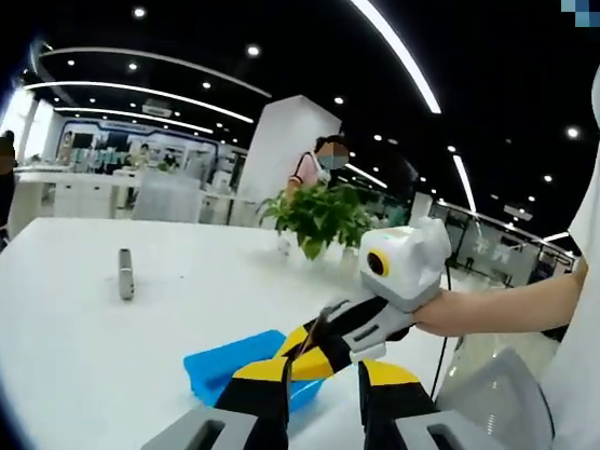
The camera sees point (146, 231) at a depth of 29.7 inches.
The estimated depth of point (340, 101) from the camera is 130.0 inches.
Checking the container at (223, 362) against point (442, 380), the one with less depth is the container at (223, 362).
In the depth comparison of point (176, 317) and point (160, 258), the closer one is point (176, 317).
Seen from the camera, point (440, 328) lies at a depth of 7.4 inches.
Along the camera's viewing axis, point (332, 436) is 7.6 inches out.
